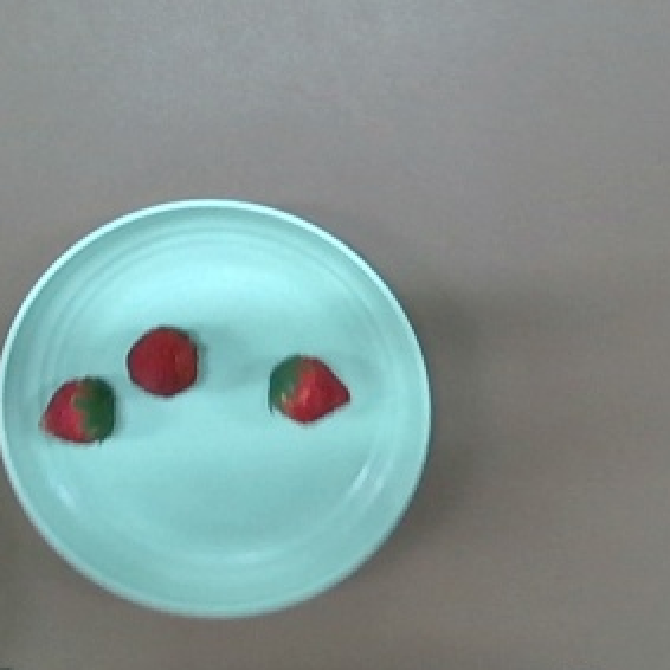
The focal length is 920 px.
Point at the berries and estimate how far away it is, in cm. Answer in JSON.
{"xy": [164, 363], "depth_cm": 41.1}
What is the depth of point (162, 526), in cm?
45.2
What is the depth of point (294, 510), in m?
0.45
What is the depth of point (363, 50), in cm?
41.2
